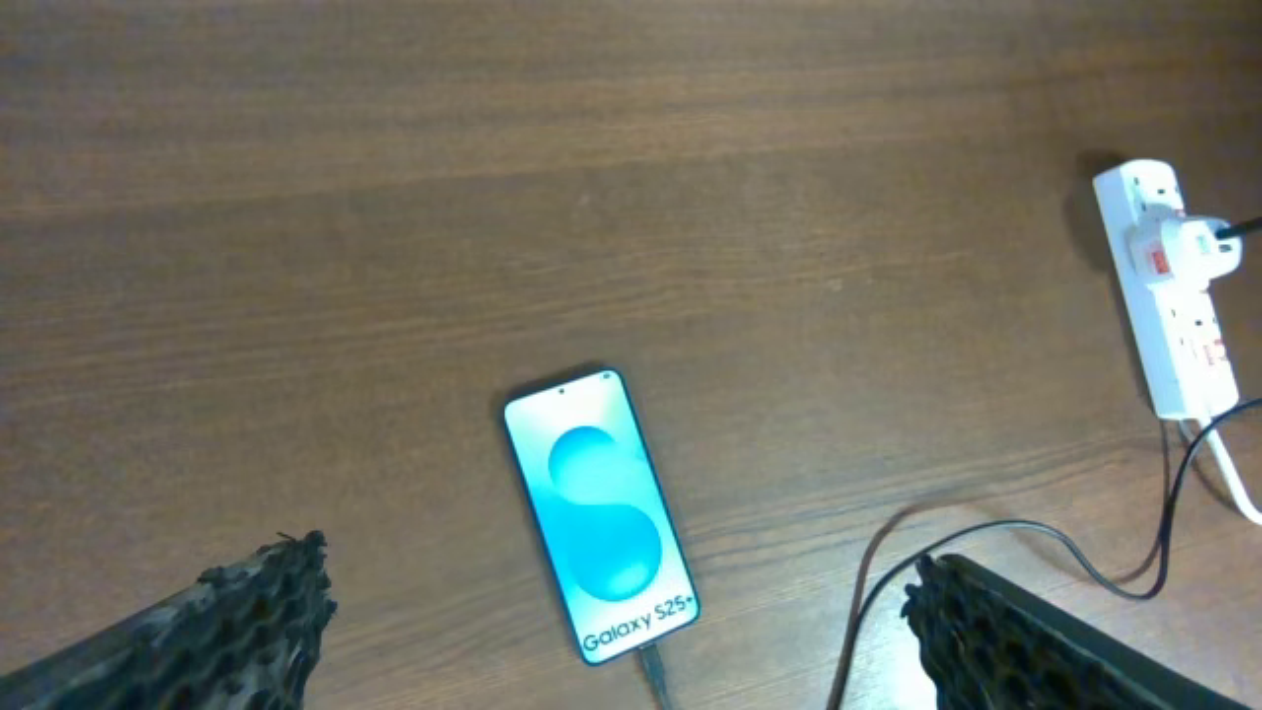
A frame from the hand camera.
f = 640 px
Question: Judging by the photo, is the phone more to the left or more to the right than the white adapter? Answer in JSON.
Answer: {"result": "left"}

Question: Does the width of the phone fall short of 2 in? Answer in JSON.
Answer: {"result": false}

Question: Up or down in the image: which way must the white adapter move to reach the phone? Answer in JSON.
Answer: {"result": "down"}

